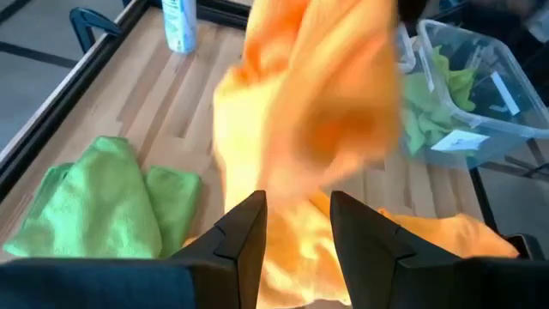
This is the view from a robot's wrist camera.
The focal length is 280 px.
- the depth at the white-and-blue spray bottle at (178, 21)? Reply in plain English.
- The distance from the camera to the white-and-blue spray bottle at (178, 21) is 504mm.
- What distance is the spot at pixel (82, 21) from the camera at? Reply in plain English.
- Seen from the camera, the spot at pixel (82, 21) lies at a depth of 518mm.
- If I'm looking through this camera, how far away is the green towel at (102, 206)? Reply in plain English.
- In this image, the depth of the green towel at (102, 206) is roughly 346mm.
